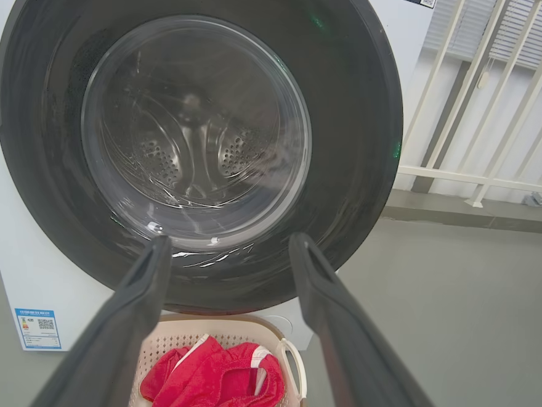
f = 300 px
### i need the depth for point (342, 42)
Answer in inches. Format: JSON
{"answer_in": 13.7}

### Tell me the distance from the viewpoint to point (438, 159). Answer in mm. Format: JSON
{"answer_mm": 1530}

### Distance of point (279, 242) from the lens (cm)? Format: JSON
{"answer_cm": 46.6}

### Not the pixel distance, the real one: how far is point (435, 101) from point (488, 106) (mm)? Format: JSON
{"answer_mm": 259}

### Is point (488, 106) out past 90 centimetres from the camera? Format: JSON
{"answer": true}

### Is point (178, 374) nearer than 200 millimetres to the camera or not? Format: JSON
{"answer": false}

